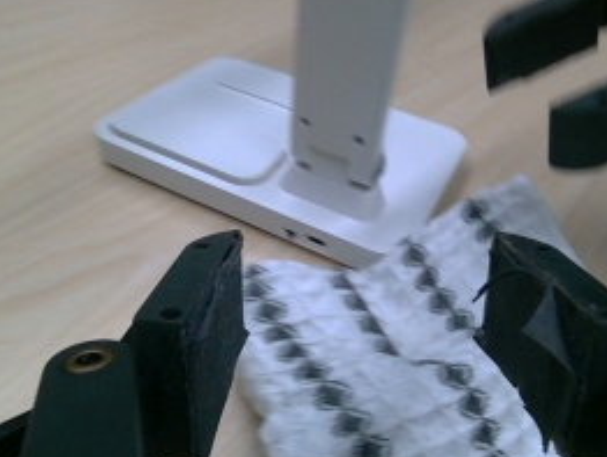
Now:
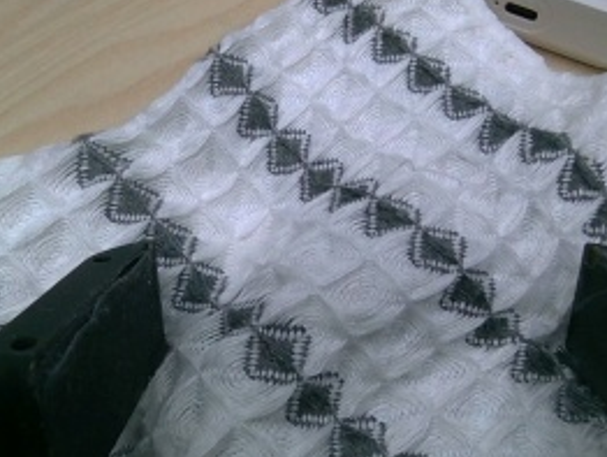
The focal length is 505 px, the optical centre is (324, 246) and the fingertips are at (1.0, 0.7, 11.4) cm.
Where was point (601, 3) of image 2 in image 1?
[356, 240]
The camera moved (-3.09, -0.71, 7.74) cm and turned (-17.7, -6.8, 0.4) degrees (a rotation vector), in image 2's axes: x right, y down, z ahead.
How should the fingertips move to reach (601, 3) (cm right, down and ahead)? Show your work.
Match in image 1: (356, 240)
Lens distortion: small
With the camera's turn undone = (356, 240) rotated by (17.7, 6.8, -0.4) degrees = (420, 76)
Shift in x = 420 - 601 = -181 px
Pixels from centre = 420 - 324 = 96 px
Depth = (focal length · move right - pixels from centre · move ahead) / shift = (505 · (-3.09) - 96 · 7.74) / (-181) = (-1560.45 - 743.04) / (-181) = -2303.49 / (-181) = 12.7 cm
Right of the camera ≈ 7.1 cm
Down from the camera ≈ -6.2 cm
From the fingertips = (right, down, depth) - fingertips = (7.1, -6.2, 12.7) - (1.0, 0.7, 11.4) = (6.1, -6.9, 1.3) cm
Between the fingers? no
